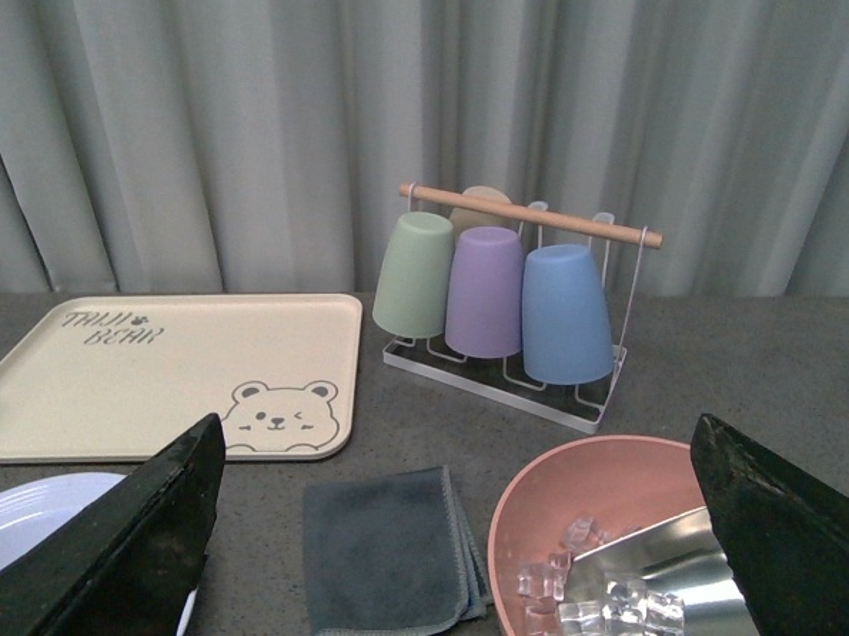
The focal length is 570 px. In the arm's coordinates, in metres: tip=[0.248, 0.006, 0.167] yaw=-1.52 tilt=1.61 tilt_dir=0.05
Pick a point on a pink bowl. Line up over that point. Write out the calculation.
Pink bowl: pixel (629, 482)
Spot straight below the gripper: below the image
Gap right in the image ≈ 0.143 m
Gap up in the image ≈ 0.209 m
Image right, in the arm's axes = (cos(yaw), sin(yaw)) = (cos(-1.52), sin(-1.52)) = (0.051, -0.999)
Image up, in the arm's axes = (-sin(yaw), cos(yaw)) = (0.999, 0.051)
Move = gap right × image right + gap up × image up = 0.143 × (0.051, -0.999) + 0.209 × (0.999, 0.051) = (0.216, -0.132) m
Goal = tip + move = (0.248, 0.006) + (0.216, -0.132) = (0.464, -0.126) m
Length of the move = √(0.216² + (-0.132)²) = 0.253 m
Lined up before the move (within 0.02 m)? 0.253 ≥ 0.02, so no
